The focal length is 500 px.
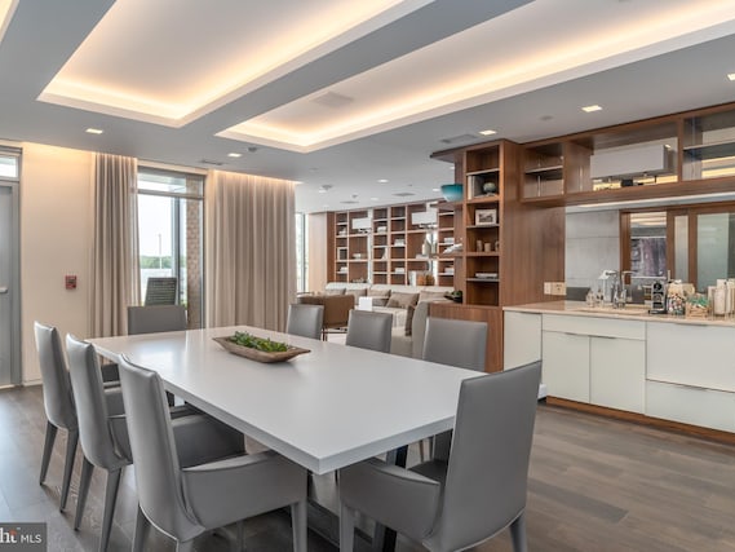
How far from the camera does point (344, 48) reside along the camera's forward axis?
284 cm

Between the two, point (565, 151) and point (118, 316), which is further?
point (118, 316)

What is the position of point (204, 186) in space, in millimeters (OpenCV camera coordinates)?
(-2145, -1174, 6632)

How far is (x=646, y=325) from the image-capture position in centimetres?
397

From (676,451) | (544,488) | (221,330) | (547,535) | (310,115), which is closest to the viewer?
(547,535)

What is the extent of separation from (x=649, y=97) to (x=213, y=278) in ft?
17.0

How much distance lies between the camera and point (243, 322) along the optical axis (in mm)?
6831

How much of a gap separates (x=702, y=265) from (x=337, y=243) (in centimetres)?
804

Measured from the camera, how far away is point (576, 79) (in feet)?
10.6

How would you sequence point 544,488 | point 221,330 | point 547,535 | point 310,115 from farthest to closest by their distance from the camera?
point 310,115
point 221,330
point 544,488
point 547,535

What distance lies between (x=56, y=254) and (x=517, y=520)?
216 inches

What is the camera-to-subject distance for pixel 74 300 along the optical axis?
5.56 metres

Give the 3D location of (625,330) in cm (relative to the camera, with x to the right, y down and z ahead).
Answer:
(210, 44, 407)

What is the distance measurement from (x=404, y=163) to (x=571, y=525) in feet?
14.6

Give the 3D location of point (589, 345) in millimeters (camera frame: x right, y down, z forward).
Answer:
(1900, 597, 4277)

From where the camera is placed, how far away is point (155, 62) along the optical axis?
367 cm

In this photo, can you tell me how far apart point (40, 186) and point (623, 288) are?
19.6 feet

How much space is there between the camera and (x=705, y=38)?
2.68 meters

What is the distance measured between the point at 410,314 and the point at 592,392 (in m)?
2.40

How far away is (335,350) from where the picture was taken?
302 cm

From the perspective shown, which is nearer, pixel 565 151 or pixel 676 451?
pixel 676 451

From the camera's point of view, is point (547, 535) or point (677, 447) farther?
point (677, 447)

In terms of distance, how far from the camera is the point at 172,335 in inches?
144
